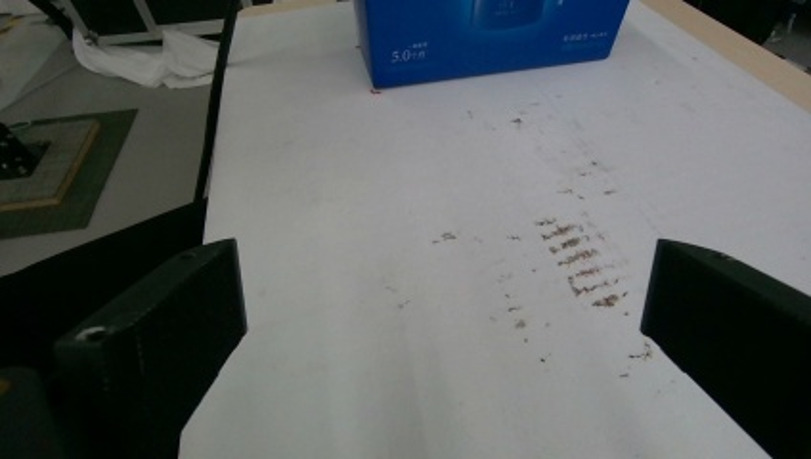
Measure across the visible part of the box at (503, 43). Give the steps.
Physical span: about 24.7 cm
Endpoints: (362, 43), (613, 43)
Apparent span = 613 - 362 = 251 px
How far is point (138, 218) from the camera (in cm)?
118.4
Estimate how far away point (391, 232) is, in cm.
28.4
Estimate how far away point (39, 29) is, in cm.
210.1
